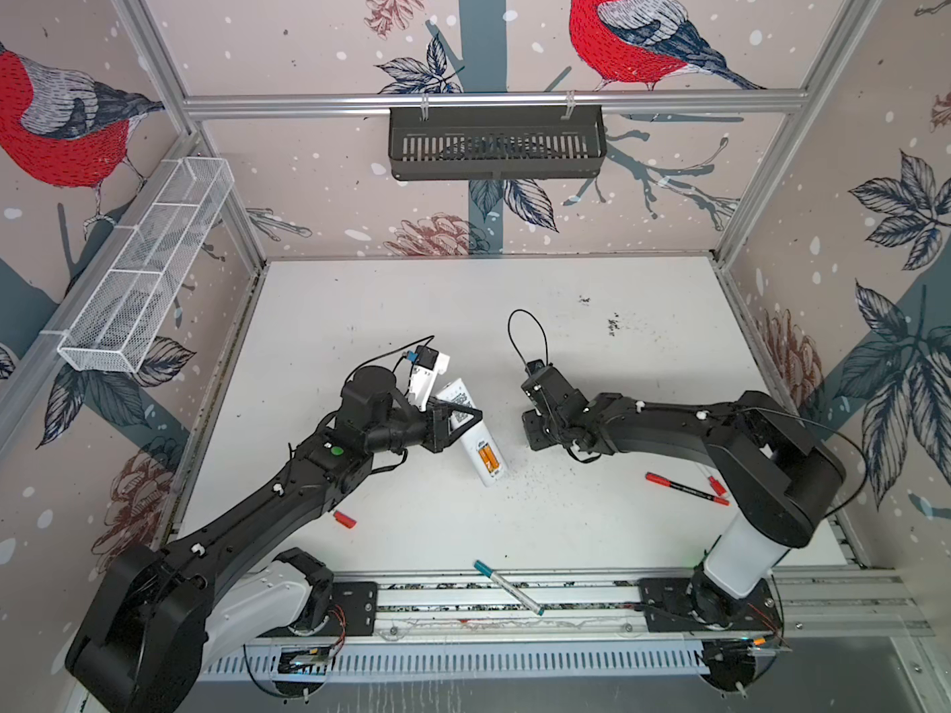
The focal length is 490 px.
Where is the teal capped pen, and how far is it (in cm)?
(487, 571), 77.8 cm
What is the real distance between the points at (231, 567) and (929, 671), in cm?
95.5
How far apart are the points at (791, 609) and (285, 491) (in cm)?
76.6
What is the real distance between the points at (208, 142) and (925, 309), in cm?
129.8
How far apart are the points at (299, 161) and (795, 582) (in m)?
1.218
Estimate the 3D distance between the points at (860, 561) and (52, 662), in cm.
124.2
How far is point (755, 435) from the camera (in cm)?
53.1
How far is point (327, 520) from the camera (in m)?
0.843
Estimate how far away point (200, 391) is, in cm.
105.7
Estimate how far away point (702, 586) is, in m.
0.660
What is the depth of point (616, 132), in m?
1.045
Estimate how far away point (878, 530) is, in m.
0.808
